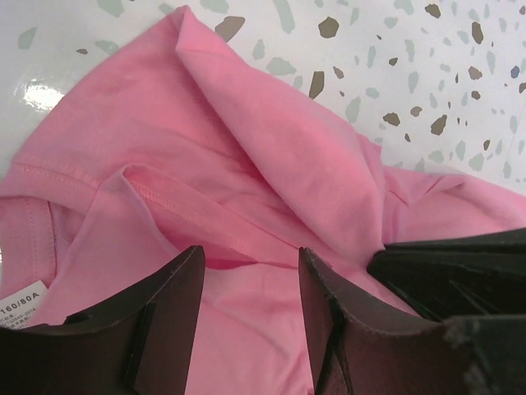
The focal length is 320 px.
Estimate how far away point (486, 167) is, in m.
0.329
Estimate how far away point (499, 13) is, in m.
0.317
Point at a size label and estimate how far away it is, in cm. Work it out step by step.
Pixel: (19, 306)
Edge pixels: (16, 293), (29, 318)
Span in pixels = sqrt((29 - 16)**2 + (318 - 293)**2) = 28 px
Real span ~ 1.6 cm
Depth = focal length * real span / span in pixels = 320 * 1.6 / 28 = 18.3 cm
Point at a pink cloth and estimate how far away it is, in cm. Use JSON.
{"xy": [177, 147], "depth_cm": 19.4}
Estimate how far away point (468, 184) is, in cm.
29.8
